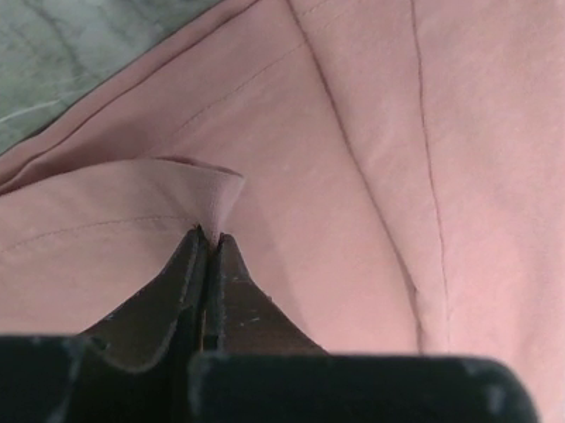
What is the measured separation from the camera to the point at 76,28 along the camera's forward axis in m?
0.143

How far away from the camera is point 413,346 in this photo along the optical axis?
0.305 meters

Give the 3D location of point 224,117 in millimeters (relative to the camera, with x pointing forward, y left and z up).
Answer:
(176, 19, 30)

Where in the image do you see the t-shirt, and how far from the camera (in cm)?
[436,89], 19.8 cm

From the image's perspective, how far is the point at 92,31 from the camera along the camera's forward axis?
0.477 ft

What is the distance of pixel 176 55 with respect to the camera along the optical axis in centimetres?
15.8

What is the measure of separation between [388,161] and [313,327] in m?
0.097

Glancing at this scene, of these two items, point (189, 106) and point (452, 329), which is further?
point (452, 329)

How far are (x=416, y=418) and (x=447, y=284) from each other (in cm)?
25.3

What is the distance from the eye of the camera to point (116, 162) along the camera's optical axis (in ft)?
0.556

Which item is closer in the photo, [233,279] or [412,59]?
[233,279]

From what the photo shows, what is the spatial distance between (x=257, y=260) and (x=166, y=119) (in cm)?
7.8

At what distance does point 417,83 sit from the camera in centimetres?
19.3

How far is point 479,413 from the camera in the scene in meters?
0.033

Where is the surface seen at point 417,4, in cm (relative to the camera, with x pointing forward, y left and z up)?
(17.3, -4.2, 6.5)

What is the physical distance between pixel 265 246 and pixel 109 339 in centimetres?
14.6

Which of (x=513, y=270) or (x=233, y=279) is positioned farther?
(x=513, y=270)

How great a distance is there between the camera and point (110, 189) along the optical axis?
174mm
